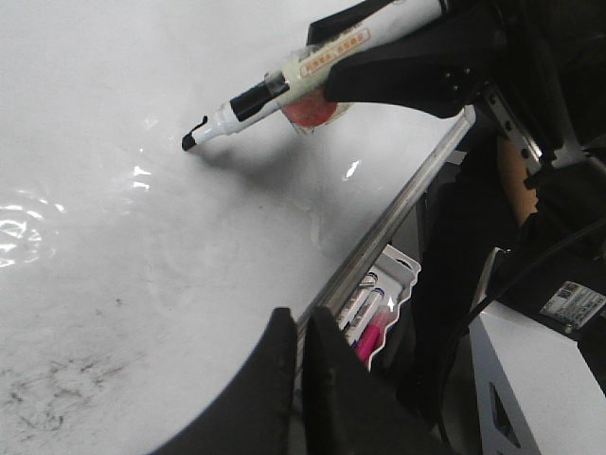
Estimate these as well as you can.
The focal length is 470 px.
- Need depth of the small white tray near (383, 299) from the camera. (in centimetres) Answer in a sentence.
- Looking through the camera, the small white tray near (383, 299) is about 55.2 centimetres away.
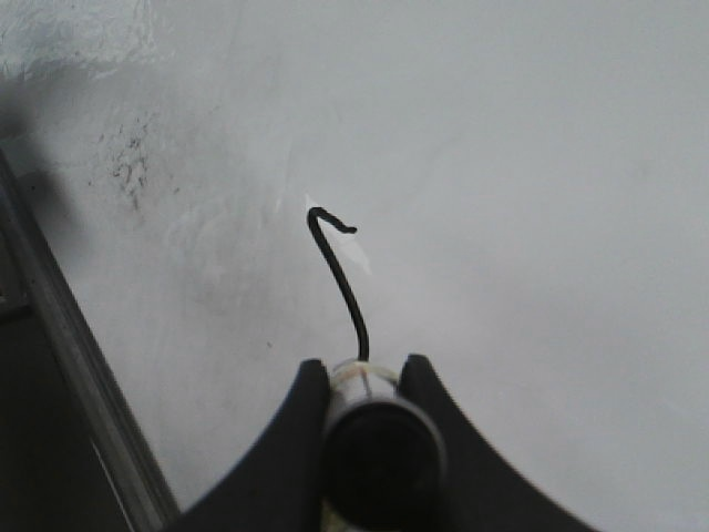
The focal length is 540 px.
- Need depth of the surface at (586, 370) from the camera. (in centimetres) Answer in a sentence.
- Looking through the camera, the surface at (586, 370) is about 16.8 centimetres away.
